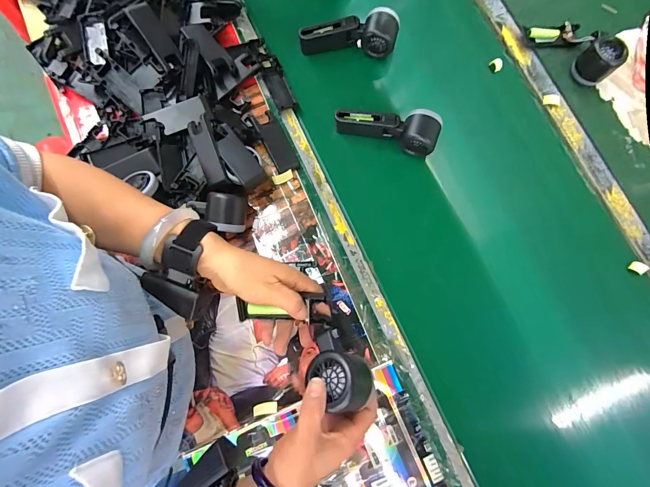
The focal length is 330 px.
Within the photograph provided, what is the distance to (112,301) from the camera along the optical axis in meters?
0.250

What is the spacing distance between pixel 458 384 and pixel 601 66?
24.41 inches

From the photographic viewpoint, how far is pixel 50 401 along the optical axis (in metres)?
0.193

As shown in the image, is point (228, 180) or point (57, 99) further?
point (57, 99)

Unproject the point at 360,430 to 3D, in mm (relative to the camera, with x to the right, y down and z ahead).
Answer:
(36, 189, 338)

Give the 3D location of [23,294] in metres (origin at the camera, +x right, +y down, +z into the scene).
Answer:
(-0.175, 0.030, 0.194)

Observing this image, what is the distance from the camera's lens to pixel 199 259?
329mm

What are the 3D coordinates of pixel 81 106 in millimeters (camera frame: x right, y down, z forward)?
(-408, -231, 562)

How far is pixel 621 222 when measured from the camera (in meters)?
0.547

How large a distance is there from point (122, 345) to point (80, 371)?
0.123ft

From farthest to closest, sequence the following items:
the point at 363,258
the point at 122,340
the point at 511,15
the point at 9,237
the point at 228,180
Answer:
the point at 511,15 > the point at 363,258 > the point at 228,180 > the point at 122,340 > the point at 9,237

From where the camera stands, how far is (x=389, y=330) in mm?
502

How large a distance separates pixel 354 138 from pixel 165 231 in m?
0.495

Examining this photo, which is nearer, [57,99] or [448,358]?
[57,99]

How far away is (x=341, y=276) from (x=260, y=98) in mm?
332

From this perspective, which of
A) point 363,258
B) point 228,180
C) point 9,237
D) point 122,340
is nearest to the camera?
point 9,237

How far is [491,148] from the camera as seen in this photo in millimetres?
660

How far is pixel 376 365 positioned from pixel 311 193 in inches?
11.06

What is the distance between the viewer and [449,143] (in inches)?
26.86

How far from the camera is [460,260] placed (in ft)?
2.430

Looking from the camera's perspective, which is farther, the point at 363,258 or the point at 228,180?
the point at 363,258

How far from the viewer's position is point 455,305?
738 mm

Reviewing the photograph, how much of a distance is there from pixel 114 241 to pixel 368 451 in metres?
0.423
